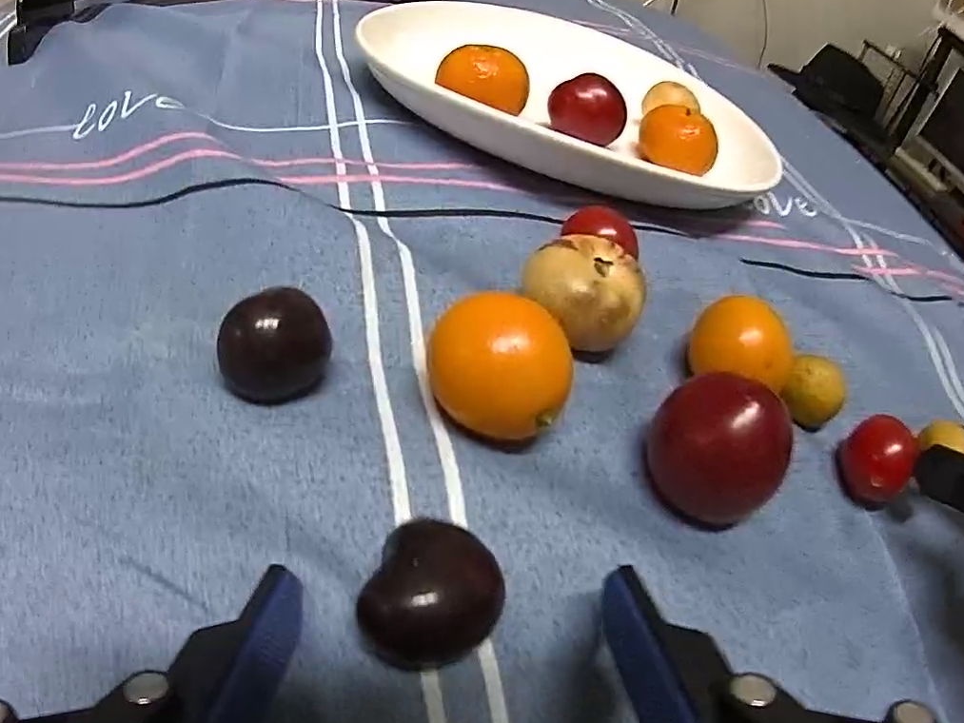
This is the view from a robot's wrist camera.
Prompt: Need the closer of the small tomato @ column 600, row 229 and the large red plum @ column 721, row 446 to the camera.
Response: The large red plum

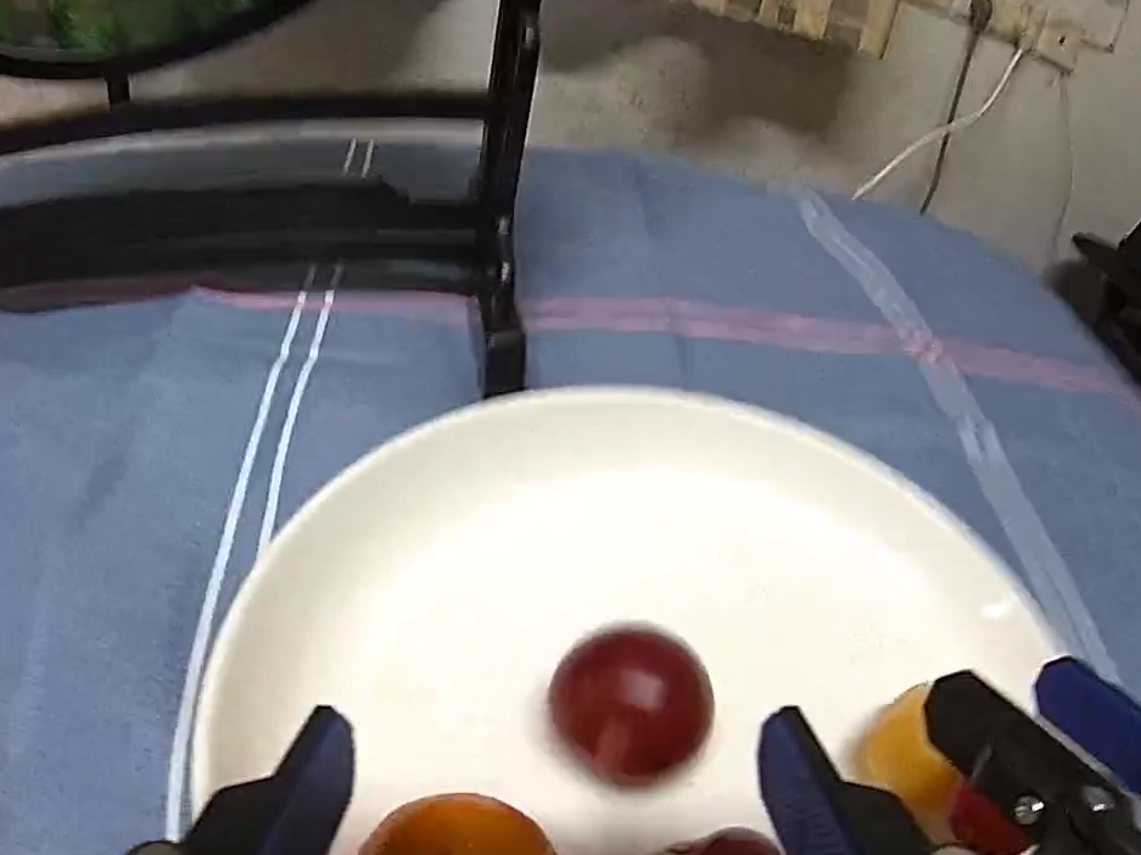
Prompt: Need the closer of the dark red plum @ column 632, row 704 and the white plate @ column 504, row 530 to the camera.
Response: The dark red plum

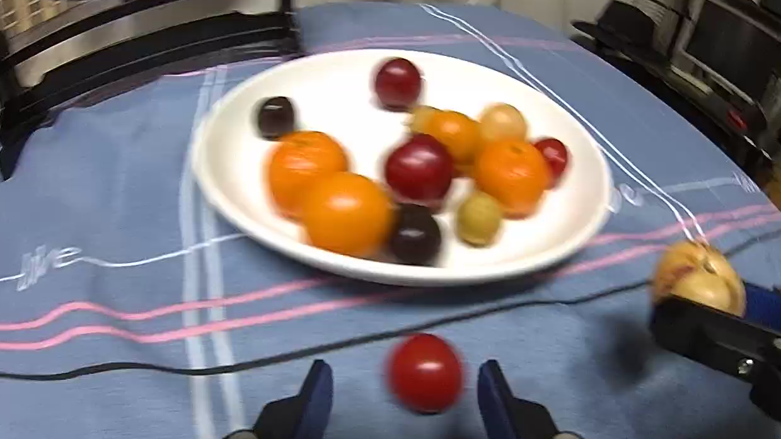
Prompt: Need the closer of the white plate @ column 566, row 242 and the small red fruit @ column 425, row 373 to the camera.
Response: The small red fruit

